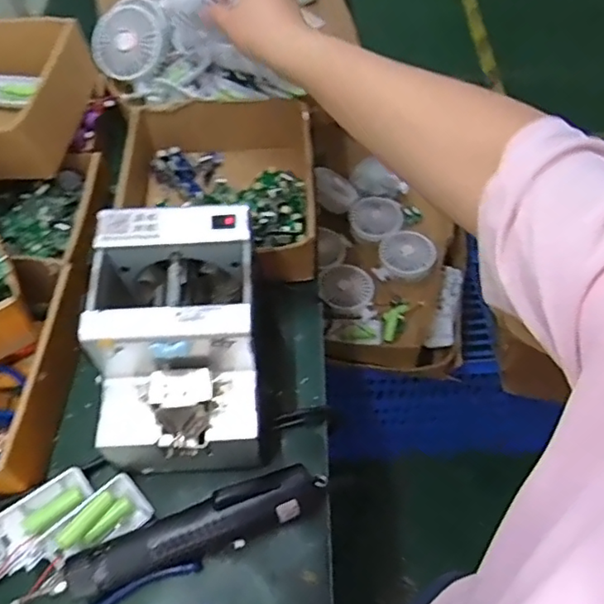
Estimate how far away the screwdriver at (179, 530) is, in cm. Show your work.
Opposite edges: (69, 594), (323, 477)
True span across the line of sight ≈ 22.1 cm
Span in the image = √((323 − 69)² + (594 − 477)²) = 280 px
Focal length ≈ 580 px
Distance = focal length × true span / span in the image = 580 × 22.1 / 280 = 45.8 cm
